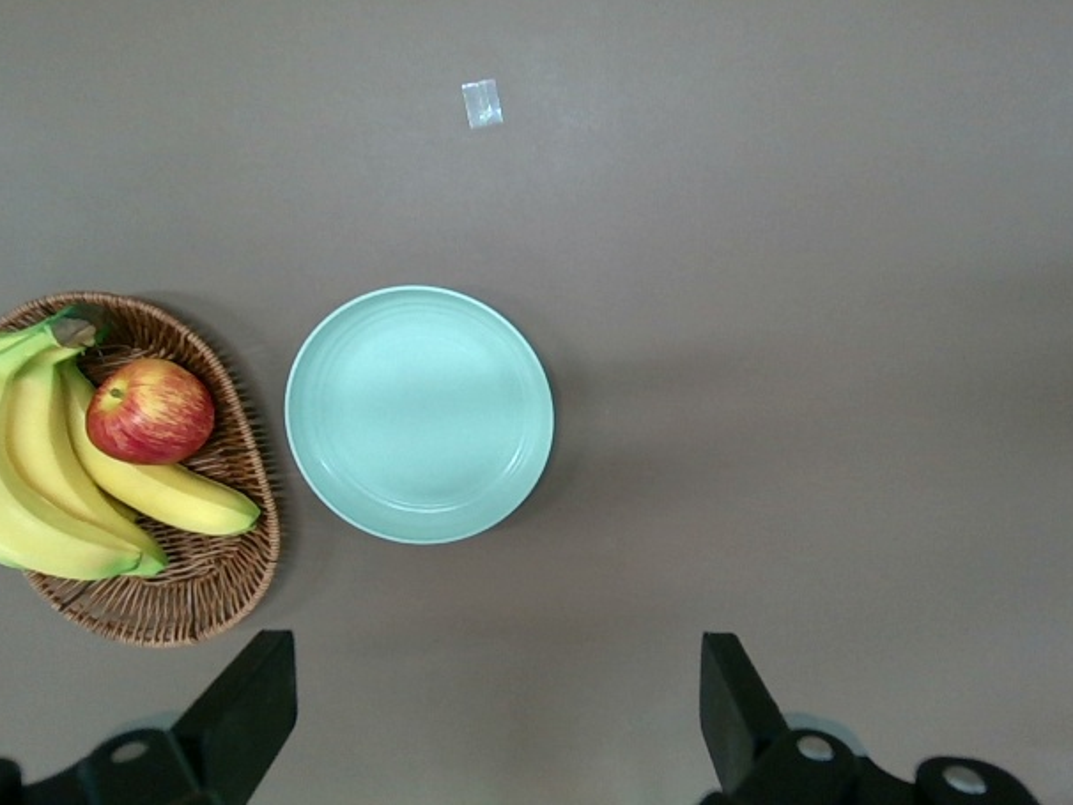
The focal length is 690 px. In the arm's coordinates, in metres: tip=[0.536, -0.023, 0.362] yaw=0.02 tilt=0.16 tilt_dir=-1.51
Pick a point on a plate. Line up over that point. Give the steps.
Plate: pixel (418, 393)
Going straight down, the gripper lands at: (525, 355)
Error right in the picture ≈ -0.084 m
Error up in the picture ≈ -0.031 m
Picture right, in the arm's axes = (cos(yaw), sin(yaw)) = (cos(0.02), sin(0.02)) = (1.000, 0.020)
Picture up, in the arm's axes = (-sin(yaw), cos(yaw)) = (-0.020, 1.000)
Move = error right × picture right + error up × picture up = -0.084 × (1.000, 0.020) + (-0.031) × (-0.020, 1.000) = (-0.083, -0.033) m
Target = tip + move = (0.536, -0.023) + (-0.083, -0.033) = (0.453, -0.056) m
Length of the move = √((-0.083)² + (-0.033)²) = 0.089 m
Lined up already (within 0.02 m)? 0.089 ≥ 0.02, so no
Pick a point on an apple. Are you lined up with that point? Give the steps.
Apple: pixel (151, 414)
Going straight down, the gripper lands at: (525, 355)
Error right in the picture ≈ -0.251 m
Error up in the picture ≈ -0.024 m
Picture right, in the arm's axes = (cos(yaw), sin(yaw)) = (cos(0.02), sin(0.02)) = (1.000, 0.020)
Picture up, in the arm's axes = (-sin(yaw), cos(yaw)) = (-0.020, 1.000)
Move = error right × picture right + error up × picture up = -0.251 × (1.000, 0.020) + (-0.024) × (-0.020, 1.000) = (-0.251, -0.029) m
Target = tip + move = (0.536, -0.023) + (-0.251, -0.029) = (0.285, -0.052) m
Length of the move = √((-0.251)² + (-0.029)²) = 0.253 m
Lined up (within 0.02 m)? 0.253 ≥ 0.02, so no
